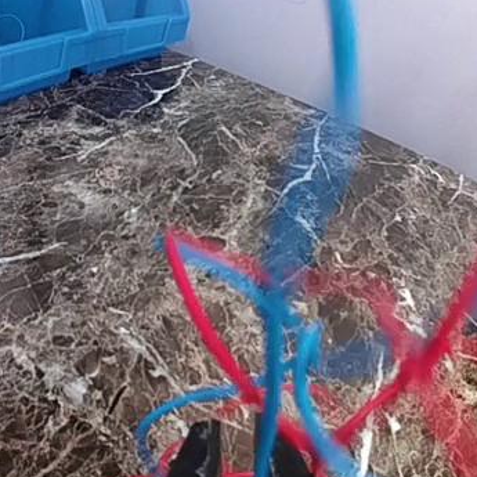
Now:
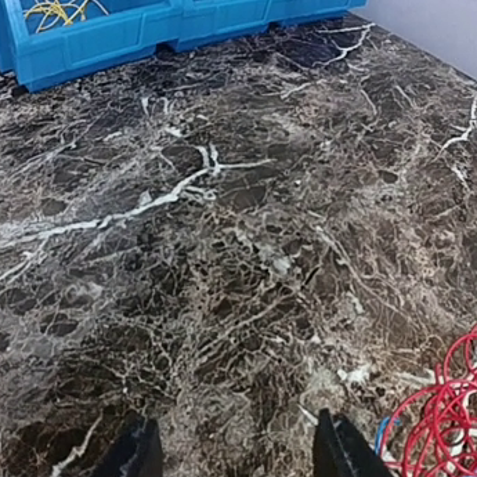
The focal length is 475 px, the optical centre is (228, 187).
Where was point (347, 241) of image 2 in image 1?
[163, 341]
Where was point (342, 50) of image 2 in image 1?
[156, 93]
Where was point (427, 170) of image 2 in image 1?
[264, 226]
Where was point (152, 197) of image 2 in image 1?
out of view
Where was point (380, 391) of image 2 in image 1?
out of view
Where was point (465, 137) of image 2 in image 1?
[308, 176]
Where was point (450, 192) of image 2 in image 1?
[295, 250]
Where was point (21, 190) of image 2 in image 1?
out of view
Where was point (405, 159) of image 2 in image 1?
[235, 217]
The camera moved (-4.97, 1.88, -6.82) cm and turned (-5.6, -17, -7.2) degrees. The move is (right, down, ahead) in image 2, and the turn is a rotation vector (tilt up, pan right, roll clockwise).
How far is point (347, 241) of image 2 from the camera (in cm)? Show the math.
Same point in image 1: (163, 341)
Lens distortion: too large to triangulate
Depth ≈ 30.1 cm
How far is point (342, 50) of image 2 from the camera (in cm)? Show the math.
Same point in image 1: (156, 93)
Lens distortion: too large to triangulate
Depth ≈ 51.7 cm
